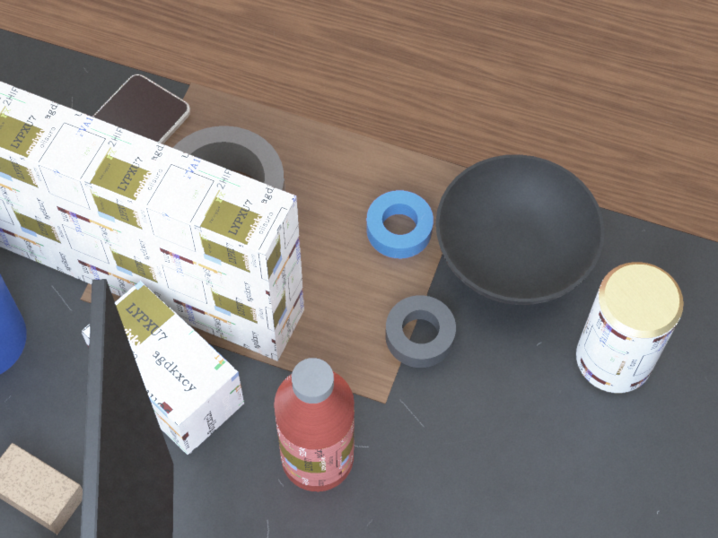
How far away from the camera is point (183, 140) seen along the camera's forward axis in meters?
1.173

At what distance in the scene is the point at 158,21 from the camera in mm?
2238

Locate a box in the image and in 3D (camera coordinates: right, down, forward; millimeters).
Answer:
[38,489], at (-255, 175, 1048)

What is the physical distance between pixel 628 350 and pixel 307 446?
0.266 metres

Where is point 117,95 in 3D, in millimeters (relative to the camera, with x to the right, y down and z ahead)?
(-228, -164, 1243)

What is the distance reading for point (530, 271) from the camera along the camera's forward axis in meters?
1.165

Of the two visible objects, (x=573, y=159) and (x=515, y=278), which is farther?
(x=573, y=159)

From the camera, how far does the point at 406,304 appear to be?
113.3 cm

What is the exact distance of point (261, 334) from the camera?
3.575 feet

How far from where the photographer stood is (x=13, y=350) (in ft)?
3.651

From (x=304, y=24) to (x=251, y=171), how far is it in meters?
1.084

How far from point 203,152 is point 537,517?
0.432 m

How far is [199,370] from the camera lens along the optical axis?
104.7 cm

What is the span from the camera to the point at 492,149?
2126 millimetres

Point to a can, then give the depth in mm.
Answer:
(628, 326), 1014 mm

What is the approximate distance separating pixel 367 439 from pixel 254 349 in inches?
4.91

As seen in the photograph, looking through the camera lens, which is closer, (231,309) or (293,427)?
(293,427)

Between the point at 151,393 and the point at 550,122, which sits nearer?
the point at 151,393

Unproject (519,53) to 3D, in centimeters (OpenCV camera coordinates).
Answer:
(26.9, -36.3, 221.3)
